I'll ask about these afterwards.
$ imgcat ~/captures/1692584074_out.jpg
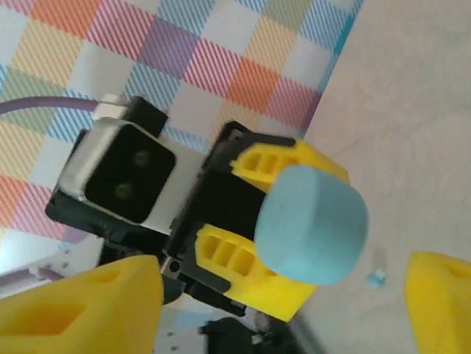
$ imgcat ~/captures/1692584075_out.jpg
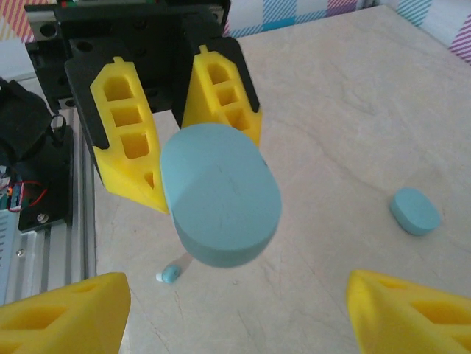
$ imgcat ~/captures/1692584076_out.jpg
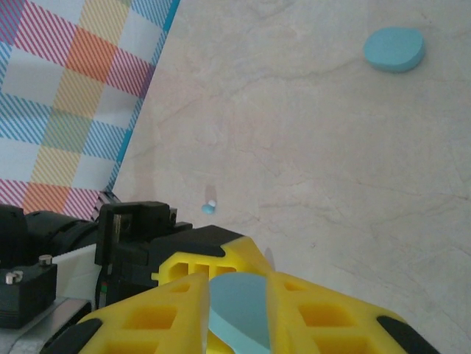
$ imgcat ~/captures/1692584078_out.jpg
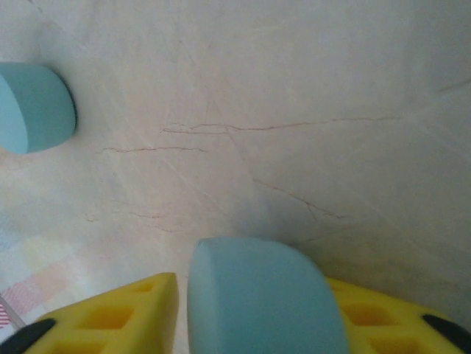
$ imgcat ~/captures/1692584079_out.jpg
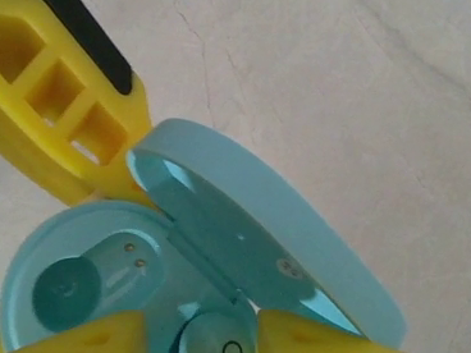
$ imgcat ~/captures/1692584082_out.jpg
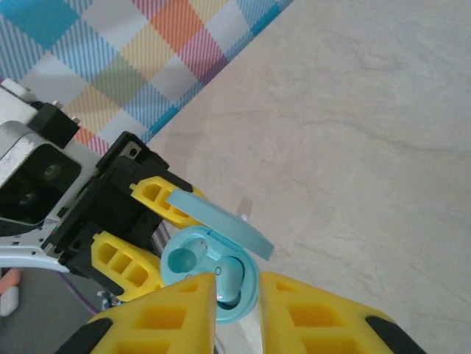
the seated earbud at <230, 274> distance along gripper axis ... 3.7 centimetres
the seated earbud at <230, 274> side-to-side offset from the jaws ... 0.2 centimetres to the left
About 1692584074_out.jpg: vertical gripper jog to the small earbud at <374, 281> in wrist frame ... 31.3 centimetres down
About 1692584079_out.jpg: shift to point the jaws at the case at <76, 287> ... 2.4 centimetres to the left, then 0.6 centimetres up
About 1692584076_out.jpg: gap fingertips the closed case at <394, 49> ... 32.2 centimetres
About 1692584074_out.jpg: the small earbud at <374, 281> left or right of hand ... right
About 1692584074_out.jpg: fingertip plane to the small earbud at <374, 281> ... 28.3 centimetres
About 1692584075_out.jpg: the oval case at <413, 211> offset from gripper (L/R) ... 22.0 centimetres to the right
